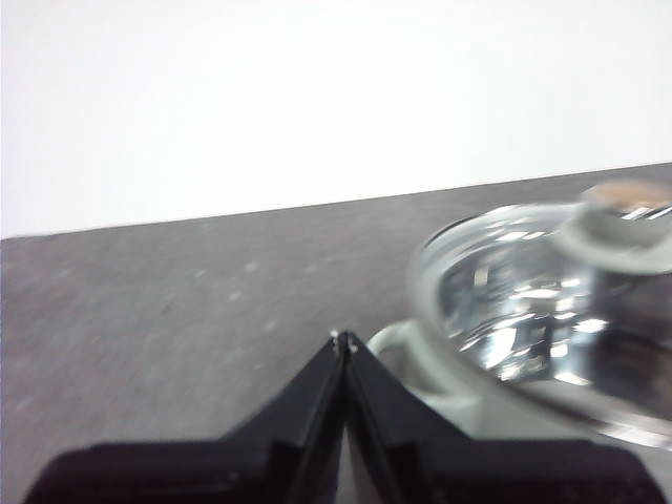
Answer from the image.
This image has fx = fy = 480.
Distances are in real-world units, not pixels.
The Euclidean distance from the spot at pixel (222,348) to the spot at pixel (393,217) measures 13.7 in.
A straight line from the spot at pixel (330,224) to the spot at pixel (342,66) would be 9.3 in long.
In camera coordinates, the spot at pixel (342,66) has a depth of 28.1 in.
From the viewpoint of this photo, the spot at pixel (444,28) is 28.1 in away.
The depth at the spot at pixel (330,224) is 28.3 in.
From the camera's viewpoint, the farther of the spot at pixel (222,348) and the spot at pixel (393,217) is the spot at pixel (393,217).
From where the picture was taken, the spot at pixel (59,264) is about 26.2 in away.
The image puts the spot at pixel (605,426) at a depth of 7.5 in.
